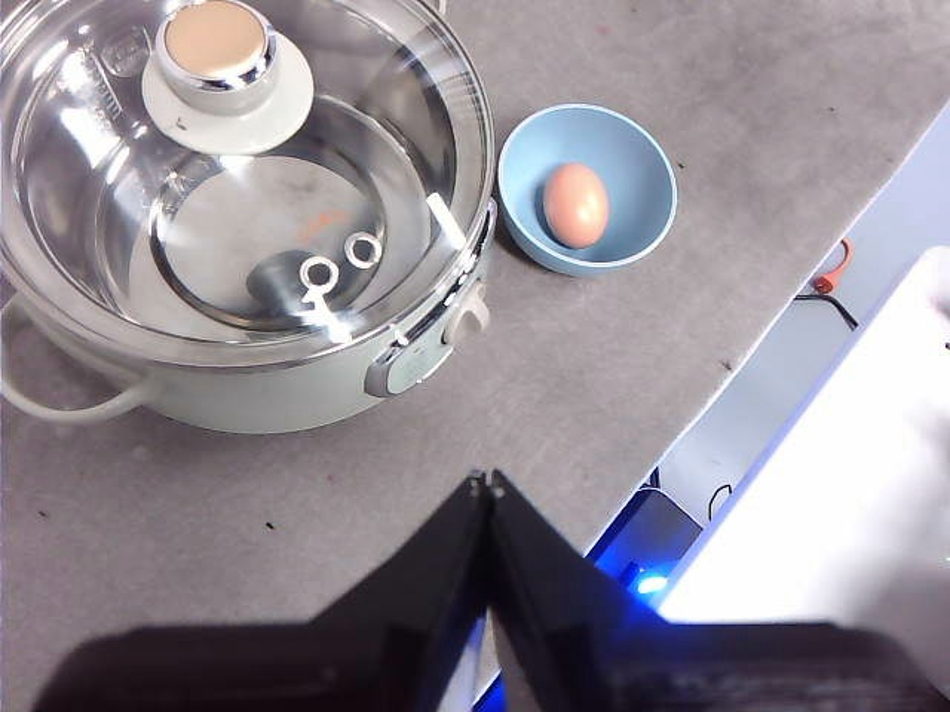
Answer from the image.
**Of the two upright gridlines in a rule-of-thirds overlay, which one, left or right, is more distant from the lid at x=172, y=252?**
Right.

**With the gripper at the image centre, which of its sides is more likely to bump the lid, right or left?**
Left.

